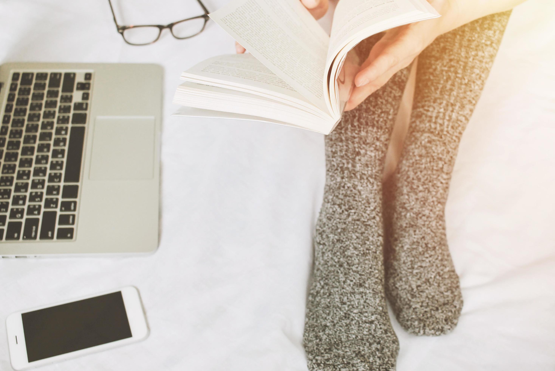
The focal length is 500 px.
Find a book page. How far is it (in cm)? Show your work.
Position in the image: (242, 74)
Opposite edges: (193, 65), (308, 101)
Apparent size = √((308 - 193)² + (101 - 65)²) = 121 px
True size ≈ 13.4 cm
Distance = focal length · true size / apparent size = 500 · 13.4 / 121 = 55.4 cm
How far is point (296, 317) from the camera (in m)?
0.676
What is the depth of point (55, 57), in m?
0.750
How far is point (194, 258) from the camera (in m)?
0.677
